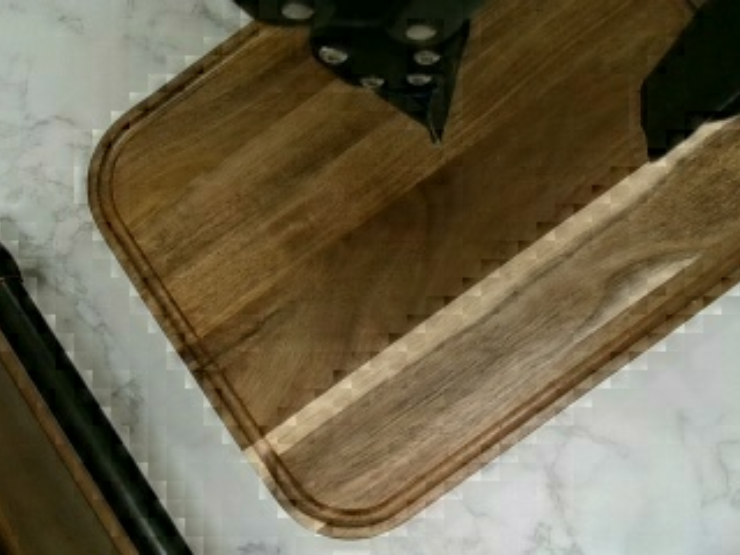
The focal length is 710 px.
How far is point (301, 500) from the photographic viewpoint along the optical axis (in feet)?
1.402

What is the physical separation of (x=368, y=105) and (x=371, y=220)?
2.97 inches

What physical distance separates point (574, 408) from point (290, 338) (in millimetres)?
179

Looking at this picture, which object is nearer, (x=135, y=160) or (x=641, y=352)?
(x=641, y=352)

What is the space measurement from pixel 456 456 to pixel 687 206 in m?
0.206

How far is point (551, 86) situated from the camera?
1.450 ft

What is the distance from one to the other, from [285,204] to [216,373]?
0.113m

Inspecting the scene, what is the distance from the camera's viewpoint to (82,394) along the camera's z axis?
0.384 meters

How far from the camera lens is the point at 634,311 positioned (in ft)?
1.385

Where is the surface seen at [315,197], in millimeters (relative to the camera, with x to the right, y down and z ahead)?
(-34, -50, 450)

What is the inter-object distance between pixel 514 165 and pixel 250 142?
0.168m

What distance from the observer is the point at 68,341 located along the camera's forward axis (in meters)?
0.469

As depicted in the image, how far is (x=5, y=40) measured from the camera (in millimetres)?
504

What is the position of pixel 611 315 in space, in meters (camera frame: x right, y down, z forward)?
(0.145, 0.023, 0.423)

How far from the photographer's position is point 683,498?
1.367ft

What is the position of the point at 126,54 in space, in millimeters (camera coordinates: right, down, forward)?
(-164, -151, 492)

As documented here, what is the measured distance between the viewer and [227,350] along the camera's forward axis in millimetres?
444

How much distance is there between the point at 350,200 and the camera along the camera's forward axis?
447 millimetres
